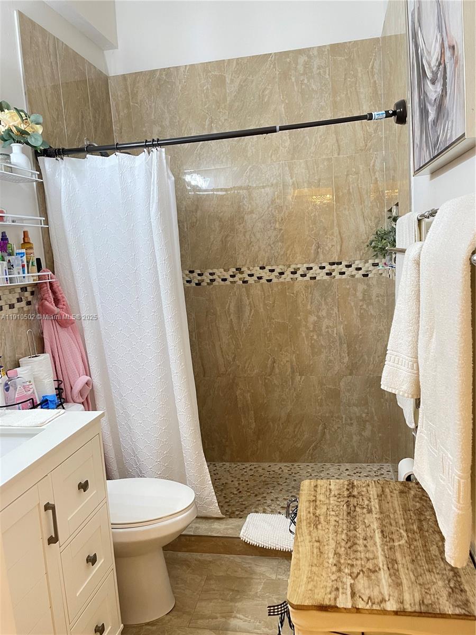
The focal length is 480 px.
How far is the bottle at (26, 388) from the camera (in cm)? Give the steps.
Opposite edges: (25, 367), (27, 400)
Actual size ≈ 13.1 cm
Apparent size = √((27 − 25)² + (400 − 367)²) = 33 px
Depth = focal length × actual size / apparent size = 480 × 13.1 / 33 = 190.5 cm
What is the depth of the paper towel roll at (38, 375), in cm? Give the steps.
Opposite edges: (32, 356), (50, 394)
Actual size ≈ 18.2 cm
Apparent size = √((50 − 32)² + (394 − 356)²) = 42 px
Depth = focal length × actual size / apparent size = 480 × 18.2 / 42 = 208.0 cm
